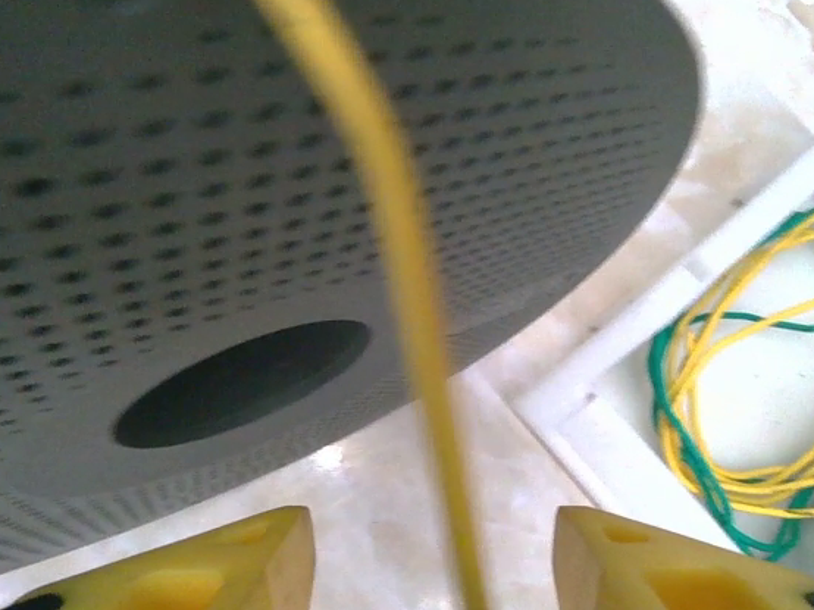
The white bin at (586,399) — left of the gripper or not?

No.

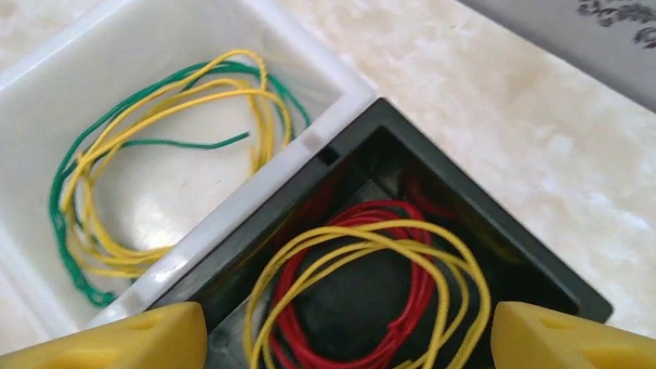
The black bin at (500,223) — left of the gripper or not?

No.

